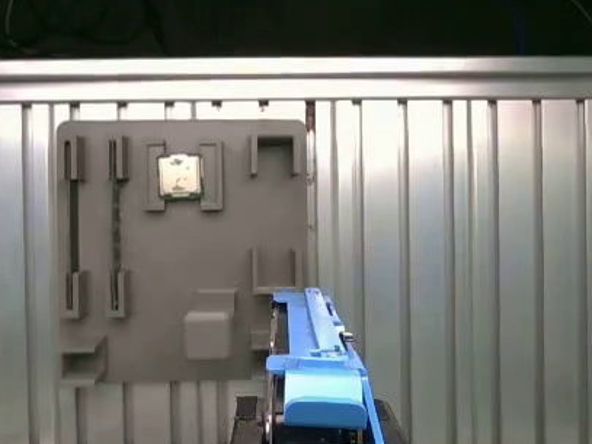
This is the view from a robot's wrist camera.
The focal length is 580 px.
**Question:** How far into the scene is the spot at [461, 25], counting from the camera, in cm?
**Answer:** 135.1

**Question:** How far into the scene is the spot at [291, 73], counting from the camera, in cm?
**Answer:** 48.8

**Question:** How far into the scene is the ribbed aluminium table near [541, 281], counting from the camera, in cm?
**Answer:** 51.5

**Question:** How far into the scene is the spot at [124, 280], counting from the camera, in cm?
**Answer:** 45.7

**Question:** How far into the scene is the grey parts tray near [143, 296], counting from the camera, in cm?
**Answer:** 47.8

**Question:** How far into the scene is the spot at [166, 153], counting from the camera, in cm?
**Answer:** 46.9

